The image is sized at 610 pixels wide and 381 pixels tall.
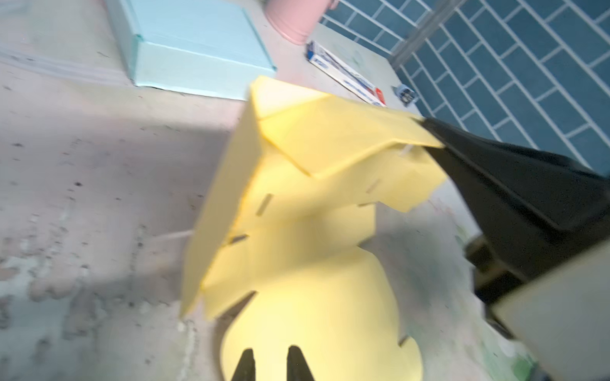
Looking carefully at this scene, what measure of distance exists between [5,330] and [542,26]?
94.9cm

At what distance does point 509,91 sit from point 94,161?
845 millimetres

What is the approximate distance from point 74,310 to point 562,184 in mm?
244

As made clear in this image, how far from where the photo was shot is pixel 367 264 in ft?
0.94

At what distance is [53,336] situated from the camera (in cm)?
11.6

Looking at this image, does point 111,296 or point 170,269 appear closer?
point 111,296

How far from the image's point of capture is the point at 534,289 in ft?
0.26

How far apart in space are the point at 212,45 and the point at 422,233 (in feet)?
1.25

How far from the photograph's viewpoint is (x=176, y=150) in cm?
22.0

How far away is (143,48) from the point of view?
0.682ft

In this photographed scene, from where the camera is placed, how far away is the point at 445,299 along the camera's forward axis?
37.6cm

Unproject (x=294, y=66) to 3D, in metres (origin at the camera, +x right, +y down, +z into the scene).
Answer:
(-0.022, -0.188, 0.443)

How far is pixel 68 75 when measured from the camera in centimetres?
19.2

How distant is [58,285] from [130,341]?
5.1 cm

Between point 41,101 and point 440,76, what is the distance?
0.88 metres

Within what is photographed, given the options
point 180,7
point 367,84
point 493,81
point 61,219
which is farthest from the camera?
point 493,81

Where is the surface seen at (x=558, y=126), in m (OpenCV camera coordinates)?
(0.529, -0.123, 0.645)

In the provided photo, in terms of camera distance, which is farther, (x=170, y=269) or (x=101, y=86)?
(x=101, y=86)

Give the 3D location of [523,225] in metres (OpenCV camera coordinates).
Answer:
(0.096, 0.015, 0.130)

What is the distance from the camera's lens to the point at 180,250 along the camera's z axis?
7.08 inches

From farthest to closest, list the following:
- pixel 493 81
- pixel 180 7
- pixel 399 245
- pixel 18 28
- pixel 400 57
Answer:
pixel 400 57
pixel 493 81
pixel 399 245
pixel 180 7
pixel 18 28

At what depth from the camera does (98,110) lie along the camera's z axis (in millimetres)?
193

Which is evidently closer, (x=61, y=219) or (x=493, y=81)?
(x=61, y=219)
